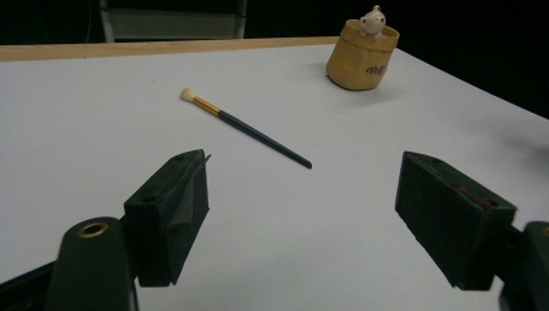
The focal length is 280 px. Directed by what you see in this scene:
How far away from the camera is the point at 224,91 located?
333 mm

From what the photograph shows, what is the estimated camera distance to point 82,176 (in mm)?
198

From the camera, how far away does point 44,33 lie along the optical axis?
50.34 inches

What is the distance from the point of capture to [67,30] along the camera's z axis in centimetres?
136.4

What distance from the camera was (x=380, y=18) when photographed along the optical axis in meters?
0.337

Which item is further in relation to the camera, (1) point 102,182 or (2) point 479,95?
(2) point 479,95

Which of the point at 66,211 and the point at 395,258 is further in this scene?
the point at 395,258

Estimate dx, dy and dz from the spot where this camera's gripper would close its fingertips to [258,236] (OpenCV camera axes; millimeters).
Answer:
(-21, 47, 75)

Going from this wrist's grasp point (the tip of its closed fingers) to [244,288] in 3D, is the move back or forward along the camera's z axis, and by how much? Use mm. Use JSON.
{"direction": "forward", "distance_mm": 47}

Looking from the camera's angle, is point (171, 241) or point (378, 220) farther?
point (378, 220)

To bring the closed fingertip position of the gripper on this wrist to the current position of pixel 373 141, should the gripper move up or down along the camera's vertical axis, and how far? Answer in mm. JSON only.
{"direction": "up", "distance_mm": 23}

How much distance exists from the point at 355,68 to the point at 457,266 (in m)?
0.342

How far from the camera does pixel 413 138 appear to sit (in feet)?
1.089

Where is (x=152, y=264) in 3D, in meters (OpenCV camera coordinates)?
(-0.031, 0.027, 0.070)

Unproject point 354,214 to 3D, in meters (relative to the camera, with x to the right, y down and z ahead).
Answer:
(0.062, 0.046, 0.220)

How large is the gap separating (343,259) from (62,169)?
208 millimetres

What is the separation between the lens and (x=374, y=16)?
1.104ft

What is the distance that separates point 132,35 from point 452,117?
5.331ft

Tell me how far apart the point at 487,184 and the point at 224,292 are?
0.283m

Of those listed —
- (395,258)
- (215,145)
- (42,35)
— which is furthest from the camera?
(42,35)

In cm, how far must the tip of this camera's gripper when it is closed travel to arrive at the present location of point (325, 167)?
14.9

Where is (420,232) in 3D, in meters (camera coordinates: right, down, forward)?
(0.046, 0.025, 0.090)

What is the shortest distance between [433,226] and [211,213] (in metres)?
0.146

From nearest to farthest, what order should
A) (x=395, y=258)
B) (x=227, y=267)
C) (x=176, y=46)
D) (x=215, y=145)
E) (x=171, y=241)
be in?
1. (x=171, y=241)
2. (x=227, y=267)
3. (x=395, y=258)
4. (x=215, y=145)
5. (x=176, y=46)

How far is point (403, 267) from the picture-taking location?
19.1 centimetres

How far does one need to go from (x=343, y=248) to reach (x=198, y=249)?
0.097 m

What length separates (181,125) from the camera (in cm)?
26.7
